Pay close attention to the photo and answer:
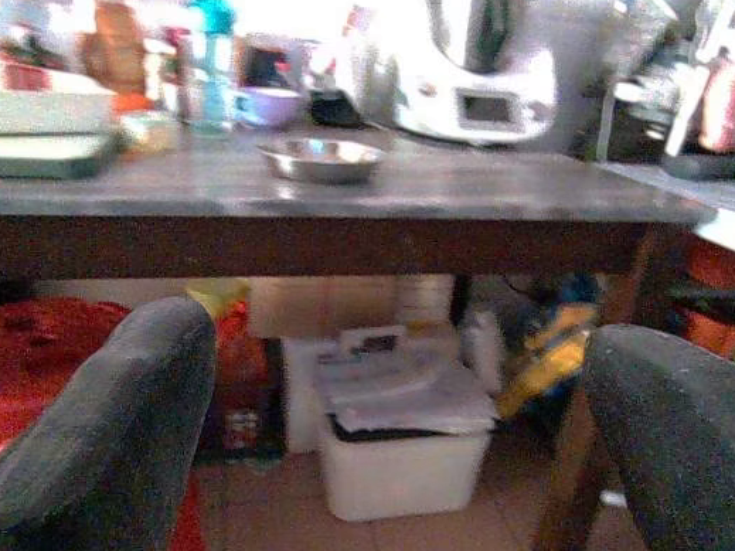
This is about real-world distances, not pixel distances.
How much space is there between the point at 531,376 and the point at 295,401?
0.498 metres

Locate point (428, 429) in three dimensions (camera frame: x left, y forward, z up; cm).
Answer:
(-11.1, 103.5, -28.2)

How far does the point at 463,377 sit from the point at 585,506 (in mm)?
332

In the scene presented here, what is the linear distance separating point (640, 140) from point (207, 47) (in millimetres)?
816

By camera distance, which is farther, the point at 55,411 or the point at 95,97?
the point at 95,97

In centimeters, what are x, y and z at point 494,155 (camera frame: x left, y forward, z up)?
(-20.9, 95.0, 19.7)

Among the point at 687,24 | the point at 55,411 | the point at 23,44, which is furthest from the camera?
the point at 687,24

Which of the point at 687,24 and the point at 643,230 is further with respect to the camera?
the point at 687,24

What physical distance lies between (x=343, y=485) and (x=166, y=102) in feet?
2.548

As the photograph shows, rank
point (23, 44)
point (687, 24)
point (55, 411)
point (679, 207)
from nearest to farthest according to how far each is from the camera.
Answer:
point (55, 411) < point (679, 207) < point (23, 44) < point (687, 24)

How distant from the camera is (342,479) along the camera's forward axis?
3.458 ft

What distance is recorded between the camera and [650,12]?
1.135 meters

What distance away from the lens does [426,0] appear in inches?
42.36

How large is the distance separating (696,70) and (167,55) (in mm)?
936

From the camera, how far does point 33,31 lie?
3.129 ft

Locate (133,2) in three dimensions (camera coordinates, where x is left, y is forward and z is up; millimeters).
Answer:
(420, 1043, 491)

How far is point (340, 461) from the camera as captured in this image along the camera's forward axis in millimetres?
1031

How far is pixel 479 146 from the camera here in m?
1.025

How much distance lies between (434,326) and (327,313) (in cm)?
25.8

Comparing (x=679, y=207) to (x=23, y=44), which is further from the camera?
(x=23, y=44)

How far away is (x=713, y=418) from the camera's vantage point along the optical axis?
7.0 cm

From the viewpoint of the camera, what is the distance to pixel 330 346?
1.177 metres

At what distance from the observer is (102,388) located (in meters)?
0.069
